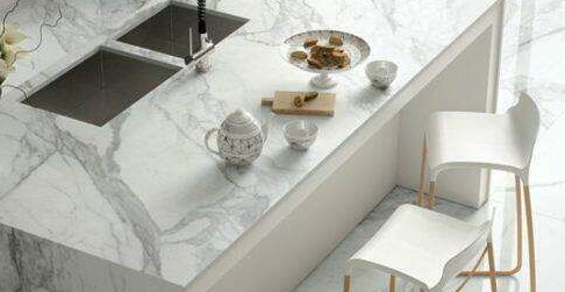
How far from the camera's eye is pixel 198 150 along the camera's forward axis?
416 centimetres

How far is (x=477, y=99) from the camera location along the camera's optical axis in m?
5.31

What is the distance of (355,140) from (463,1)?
99 centimetres

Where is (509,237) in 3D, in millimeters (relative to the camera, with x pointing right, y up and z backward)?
(846, -341, -5383)

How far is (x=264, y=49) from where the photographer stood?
475cm

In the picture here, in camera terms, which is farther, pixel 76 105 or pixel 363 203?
pixel 363 203

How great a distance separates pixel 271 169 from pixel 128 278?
24.7 inches

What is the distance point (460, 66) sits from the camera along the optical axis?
527 centimetres

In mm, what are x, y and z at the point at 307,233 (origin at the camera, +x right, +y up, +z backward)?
(87, -305, -5061)

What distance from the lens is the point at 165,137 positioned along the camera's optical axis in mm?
4223

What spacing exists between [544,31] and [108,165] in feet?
11.0

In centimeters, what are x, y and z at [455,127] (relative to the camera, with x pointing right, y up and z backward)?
(56, 6, -472)

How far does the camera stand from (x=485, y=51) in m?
5.20

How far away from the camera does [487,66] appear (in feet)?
17.2

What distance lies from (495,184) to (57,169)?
7.41 feet

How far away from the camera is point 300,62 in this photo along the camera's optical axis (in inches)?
182

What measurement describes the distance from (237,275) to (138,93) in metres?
0.66

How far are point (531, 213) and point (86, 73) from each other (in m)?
1.64

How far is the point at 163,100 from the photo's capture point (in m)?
4.43
